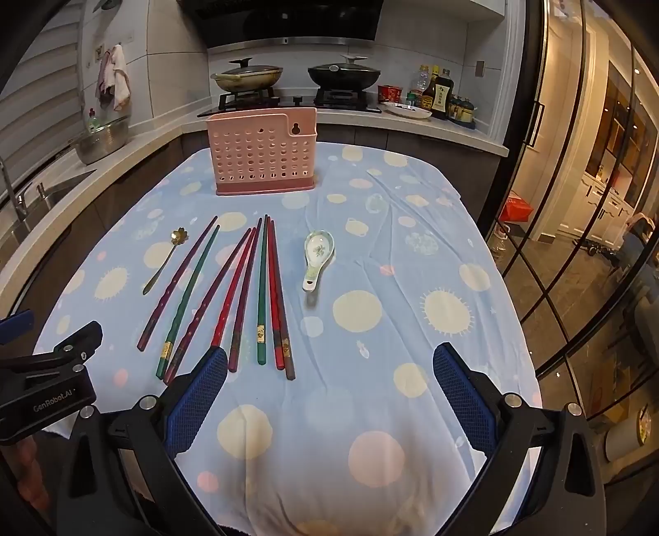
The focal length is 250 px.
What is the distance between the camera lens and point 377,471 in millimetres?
155

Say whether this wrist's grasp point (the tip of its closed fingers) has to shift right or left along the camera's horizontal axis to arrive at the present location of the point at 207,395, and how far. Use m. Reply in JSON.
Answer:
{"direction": "left", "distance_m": 0.052}

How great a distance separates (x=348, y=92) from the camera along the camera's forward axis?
3.005 feet

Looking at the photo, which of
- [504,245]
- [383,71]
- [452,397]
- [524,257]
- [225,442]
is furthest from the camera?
[504,245]

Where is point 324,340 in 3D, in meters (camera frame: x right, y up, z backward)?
(-0.007, -0.060, -0.240)

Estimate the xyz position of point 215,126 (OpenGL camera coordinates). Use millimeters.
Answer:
(-185, 242, -327)

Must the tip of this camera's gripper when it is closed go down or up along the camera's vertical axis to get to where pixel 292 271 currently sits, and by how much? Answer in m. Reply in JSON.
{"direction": "up", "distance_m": 0.043}

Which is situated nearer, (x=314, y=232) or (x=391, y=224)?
(x=314, y=232)

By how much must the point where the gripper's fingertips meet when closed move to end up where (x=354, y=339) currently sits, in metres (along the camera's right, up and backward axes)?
(0.021, -0.024, -0.113)

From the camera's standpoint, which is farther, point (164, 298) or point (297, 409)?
point (164, 298)

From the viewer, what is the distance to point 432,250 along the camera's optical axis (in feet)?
1.134

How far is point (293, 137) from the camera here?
14.49 inches

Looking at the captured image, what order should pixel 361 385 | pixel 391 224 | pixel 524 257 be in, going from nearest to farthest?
pixel 361 385, pixel 391 224, pixel 524 257

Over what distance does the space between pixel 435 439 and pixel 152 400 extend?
0.687 feet

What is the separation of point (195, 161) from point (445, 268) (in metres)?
0.627

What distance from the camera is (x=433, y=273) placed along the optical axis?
12.36 inches

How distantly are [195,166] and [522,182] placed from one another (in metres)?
2.306

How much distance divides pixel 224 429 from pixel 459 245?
1.276 feet

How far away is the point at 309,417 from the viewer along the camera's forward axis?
186 mm

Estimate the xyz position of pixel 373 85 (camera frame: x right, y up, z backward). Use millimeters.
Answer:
(231, 1042, -1086)

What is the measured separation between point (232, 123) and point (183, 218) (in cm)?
17.4

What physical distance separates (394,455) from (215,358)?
0.531 feet

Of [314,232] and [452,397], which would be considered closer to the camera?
[452,397]

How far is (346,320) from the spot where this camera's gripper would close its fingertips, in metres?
0.128

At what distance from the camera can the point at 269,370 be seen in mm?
213

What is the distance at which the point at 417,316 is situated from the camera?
10.45 inches

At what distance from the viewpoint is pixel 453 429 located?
0.178 m
